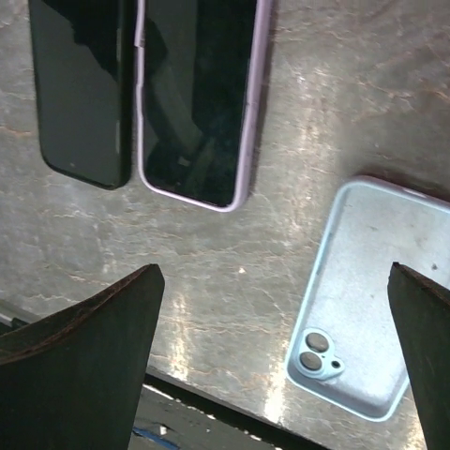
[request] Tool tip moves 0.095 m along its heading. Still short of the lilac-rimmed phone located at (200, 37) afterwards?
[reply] Yep
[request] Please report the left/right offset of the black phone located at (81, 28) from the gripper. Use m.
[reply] left: 0.118
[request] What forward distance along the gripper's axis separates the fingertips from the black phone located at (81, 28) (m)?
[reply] 0.168
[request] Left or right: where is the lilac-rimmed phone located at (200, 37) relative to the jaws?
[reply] left
